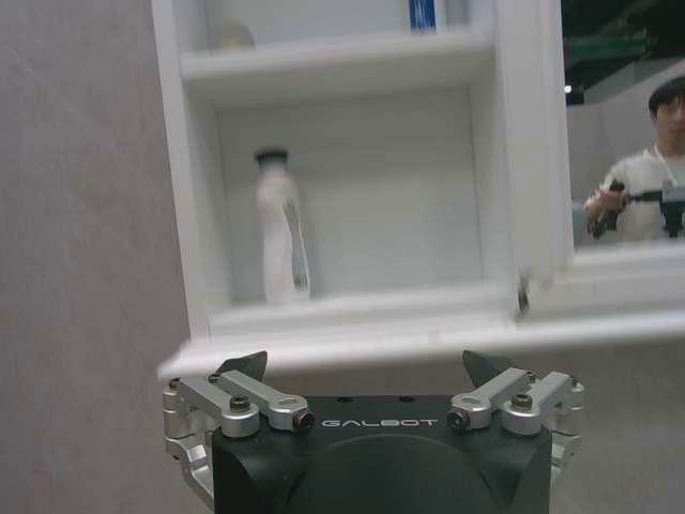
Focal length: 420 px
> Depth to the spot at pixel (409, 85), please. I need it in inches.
16.4 inches
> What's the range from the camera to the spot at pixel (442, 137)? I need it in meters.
0.433 meters
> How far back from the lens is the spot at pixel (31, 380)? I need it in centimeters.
44.1 centimeters
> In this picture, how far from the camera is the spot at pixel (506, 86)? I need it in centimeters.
31.9 centimeters
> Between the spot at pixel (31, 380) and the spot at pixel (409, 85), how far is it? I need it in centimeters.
49.6 centimeters
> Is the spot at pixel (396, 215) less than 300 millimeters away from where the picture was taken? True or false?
false
